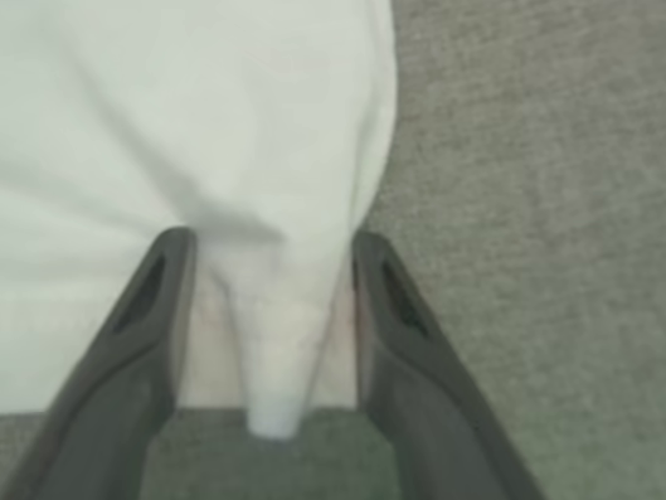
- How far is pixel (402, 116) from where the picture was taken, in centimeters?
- roughly 10.3 cm
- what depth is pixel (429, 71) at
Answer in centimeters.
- roughly 10.4 cm
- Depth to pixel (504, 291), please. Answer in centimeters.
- roughly 9.7 cm
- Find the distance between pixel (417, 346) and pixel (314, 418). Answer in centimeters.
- roughly 2.5 cm
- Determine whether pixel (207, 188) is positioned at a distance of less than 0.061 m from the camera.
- no
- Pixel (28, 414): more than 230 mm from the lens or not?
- no
